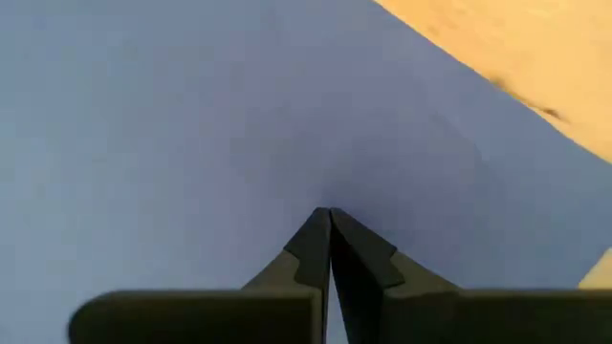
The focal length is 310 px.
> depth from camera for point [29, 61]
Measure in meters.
0.104 meters.
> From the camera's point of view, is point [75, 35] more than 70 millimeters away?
Yes.
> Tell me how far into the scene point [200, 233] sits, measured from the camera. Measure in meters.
0.103 meters.
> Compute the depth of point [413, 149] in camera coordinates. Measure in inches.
3.6 inches.
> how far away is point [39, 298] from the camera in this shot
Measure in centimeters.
11.3 centimeters.
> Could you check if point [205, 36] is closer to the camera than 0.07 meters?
No.
